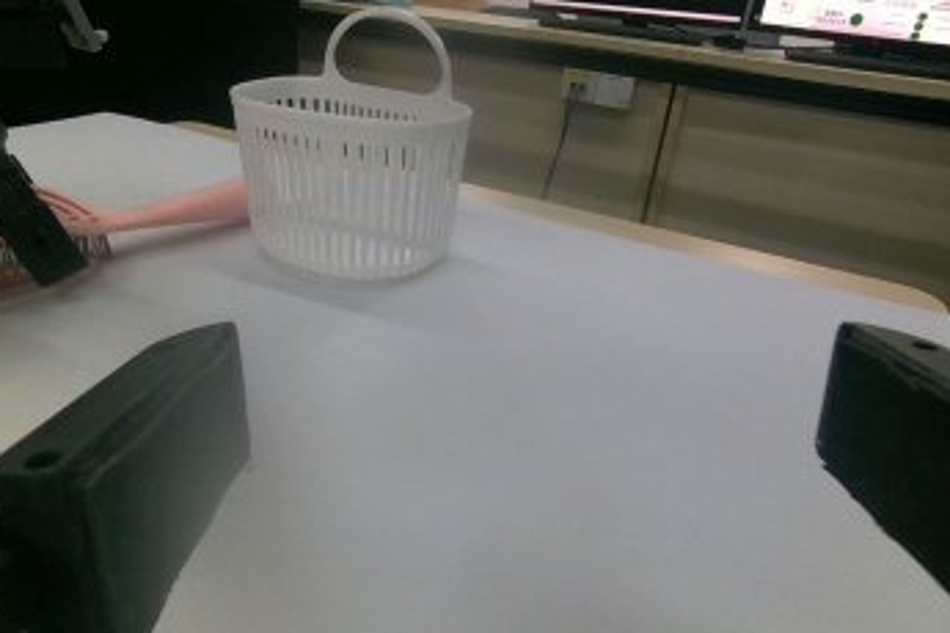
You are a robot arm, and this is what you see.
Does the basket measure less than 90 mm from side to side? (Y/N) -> N
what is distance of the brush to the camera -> 352 mm
